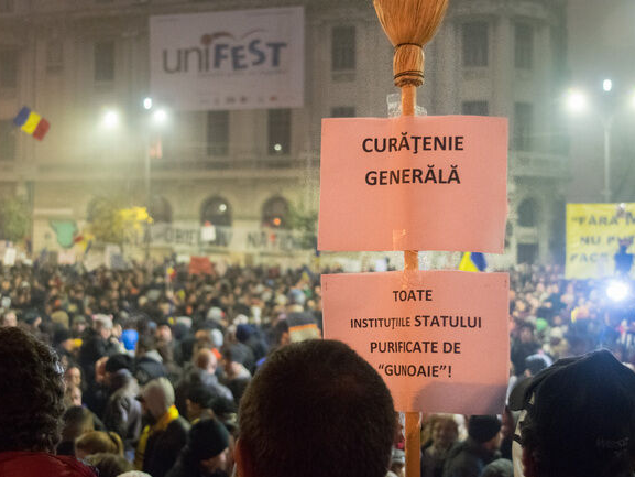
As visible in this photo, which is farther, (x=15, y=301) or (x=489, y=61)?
(x=489, y=61)

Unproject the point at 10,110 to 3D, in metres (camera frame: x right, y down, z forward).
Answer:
(-14.60, -6.07, 35.57)

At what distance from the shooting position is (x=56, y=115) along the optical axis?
35.2 m

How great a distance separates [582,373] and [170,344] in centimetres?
695

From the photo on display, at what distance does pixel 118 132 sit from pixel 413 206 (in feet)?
111

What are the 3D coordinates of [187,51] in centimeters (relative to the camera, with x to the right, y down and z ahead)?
(-497, -716, 2887)

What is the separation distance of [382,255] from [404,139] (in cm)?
1443

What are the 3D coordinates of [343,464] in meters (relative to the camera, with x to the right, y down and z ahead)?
(0.04, 0.34, 1.15)

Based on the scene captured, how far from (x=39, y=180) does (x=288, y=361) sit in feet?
119

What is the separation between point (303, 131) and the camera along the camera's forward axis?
3487 centimetres

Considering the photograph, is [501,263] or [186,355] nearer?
[186,355]

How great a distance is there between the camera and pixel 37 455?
1.65 metres

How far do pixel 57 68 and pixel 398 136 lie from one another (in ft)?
118

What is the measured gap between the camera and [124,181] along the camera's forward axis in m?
34.2

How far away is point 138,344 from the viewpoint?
7.39 meters

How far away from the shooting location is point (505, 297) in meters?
2.31

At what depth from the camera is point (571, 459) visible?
1455mm

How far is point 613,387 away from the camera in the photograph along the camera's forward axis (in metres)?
1.50

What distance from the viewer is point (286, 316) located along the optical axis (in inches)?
355

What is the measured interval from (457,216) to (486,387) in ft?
1.72

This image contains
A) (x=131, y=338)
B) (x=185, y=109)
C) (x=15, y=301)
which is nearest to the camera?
(x=131, y=338)

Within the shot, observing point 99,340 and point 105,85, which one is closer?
point 99,340

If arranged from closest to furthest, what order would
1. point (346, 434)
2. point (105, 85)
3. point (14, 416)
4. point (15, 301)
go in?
point (346, 434), point (14, 416), point (15, 301), point (105, 85)
